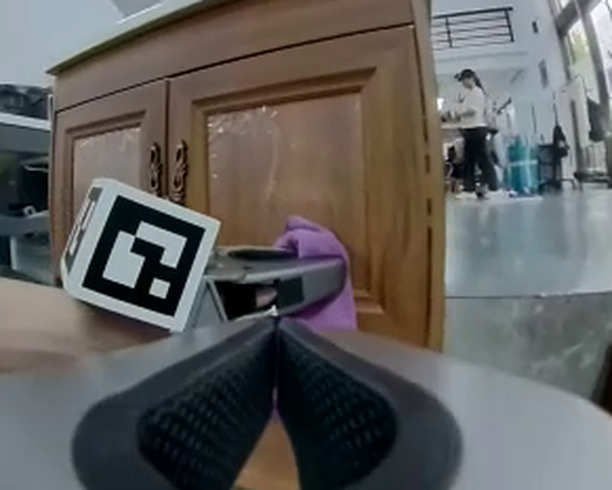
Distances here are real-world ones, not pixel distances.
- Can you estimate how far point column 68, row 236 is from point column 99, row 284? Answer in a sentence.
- The vector from point column 99, row 284 to point column 68, row 236 has a length of 40.1cm.
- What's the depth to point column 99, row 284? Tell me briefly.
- The scene depth at point column 99, row 284 is 14.6cm.
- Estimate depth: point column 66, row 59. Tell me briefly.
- Point column 66, row 59 sits 36.1cm from the camera.
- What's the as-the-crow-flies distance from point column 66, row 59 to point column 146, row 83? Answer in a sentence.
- The real-world distance between point column 66, row 59 and point column 146, row 83 is approximately 19.7cm.
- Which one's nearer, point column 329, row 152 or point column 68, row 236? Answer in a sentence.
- Of point column 329, row 152 and point column 68, row 236, the shallower in depth is point column 329, row 152.
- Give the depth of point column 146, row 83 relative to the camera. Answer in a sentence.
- The camera sees point column 146, row 83 at a depth of 33.2cm.
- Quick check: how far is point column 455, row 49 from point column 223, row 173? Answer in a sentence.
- Between point column 455, row 49 and point column 223, row 173, the distance is 668.2cm.
